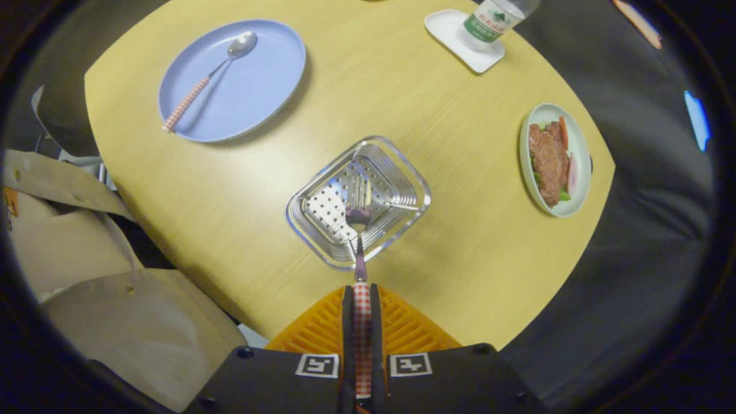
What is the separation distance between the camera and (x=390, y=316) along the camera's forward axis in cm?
11.1

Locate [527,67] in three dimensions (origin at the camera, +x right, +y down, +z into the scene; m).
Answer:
(0.306, -0.295, 0.307)

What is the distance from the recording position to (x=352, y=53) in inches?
10.54

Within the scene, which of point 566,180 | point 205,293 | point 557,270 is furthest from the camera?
point 557,270

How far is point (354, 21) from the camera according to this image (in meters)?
0.262

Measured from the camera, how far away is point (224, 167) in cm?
25.8

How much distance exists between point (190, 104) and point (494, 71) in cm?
45.3

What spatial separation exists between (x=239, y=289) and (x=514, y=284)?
416 millimetres

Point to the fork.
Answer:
(360, 244)

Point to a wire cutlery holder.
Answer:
[326, 208]

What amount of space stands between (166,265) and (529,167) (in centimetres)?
55.2

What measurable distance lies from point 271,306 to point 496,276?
12.88 inches

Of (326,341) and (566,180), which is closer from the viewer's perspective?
(326,341)

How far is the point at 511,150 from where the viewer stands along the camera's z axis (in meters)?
0.309

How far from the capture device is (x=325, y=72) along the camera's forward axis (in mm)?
265

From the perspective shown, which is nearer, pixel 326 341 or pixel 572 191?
pixel 326 341

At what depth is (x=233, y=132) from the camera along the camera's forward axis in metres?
0.243

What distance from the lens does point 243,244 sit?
0.268 m

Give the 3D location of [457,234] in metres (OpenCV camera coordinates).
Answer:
(0.119, 0.043, 0.305)

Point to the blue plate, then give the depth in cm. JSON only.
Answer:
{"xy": [232, 81], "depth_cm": 24.1}
